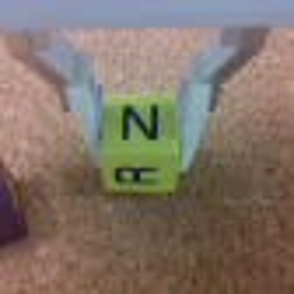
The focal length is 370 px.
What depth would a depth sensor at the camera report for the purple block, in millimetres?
168
